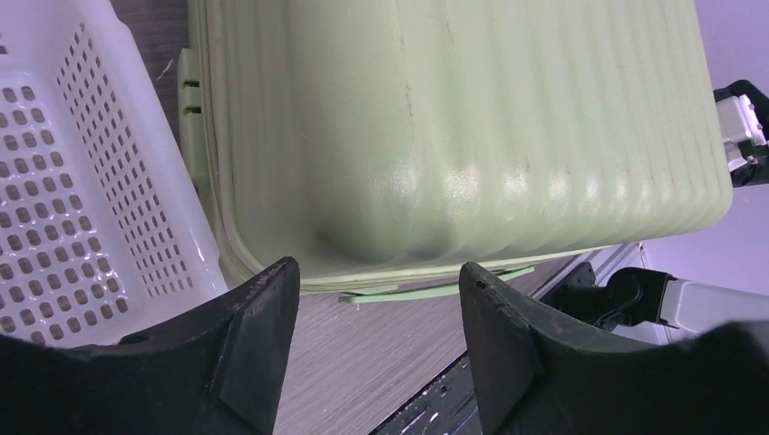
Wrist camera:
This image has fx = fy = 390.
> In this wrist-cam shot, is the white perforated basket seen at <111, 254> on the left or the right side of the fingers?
Looks like left.
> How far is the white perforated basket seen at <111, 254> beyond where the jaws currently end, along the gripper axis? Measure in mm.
Approx. 78 mm.
